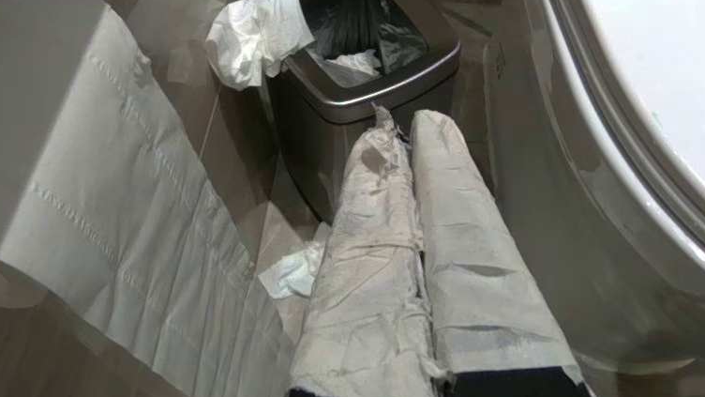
Can you estimate how far pixel column 621, row 163 is from pixel column 205, row 307, in millimetres? Roughly is fine.
275
What distance is pixel column 351, row 52 from the camera at, in millimetres? Roughly is fine.
791
Along the viewing direction, how far away is pixel column 408, row 30, in millimetres? Roughly is fine.
667
Camera-to-pixel column 621, row 163 range, in millimetres? Roughly is fine.
394
whats closer to the camera pixel column 605, row 376 or pixel column 55, row 236
pixel column 55, row 236
distance camera pixel column 205, row 307
Use millimetres. Roughly is fine.
325
How far is it from pixel column 55, row 236 over to pixel column 605, row 376, in millimetres? Roughly is fine.
658
